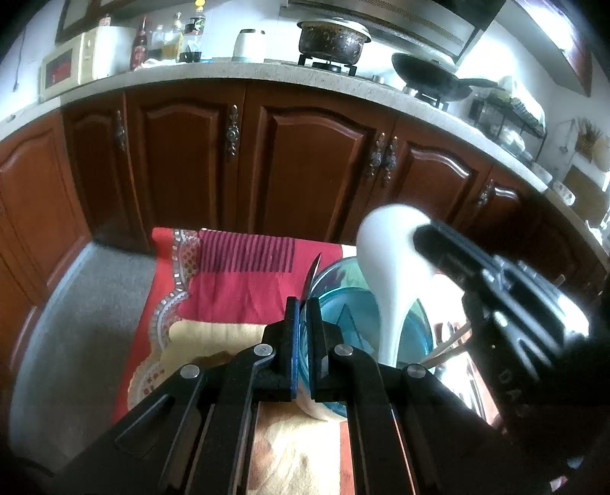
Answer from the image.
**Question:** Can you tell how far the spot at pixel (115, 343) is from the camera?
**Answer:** Maybe 60.8 cm.

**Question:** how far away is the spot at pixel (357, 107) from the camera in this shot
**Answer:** It's roughly 50.7 cm from the lens.

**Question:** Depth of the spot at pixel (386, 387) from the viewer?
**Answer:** Maybe 6.4 cm.

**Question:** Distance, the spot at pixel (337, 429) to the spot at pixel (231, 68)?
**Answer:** Somewhere around 70.7 cm.

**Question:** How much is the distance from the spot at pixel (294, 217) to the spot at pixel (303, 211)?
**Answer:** It's about 3.6 cm.

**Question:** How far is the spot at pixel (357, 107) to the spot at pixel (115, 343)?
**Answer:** 108.6 cm or so.

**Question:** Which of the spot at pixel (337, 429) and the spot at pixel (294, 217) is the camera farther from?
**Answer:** The spot at pixel (294, 217).

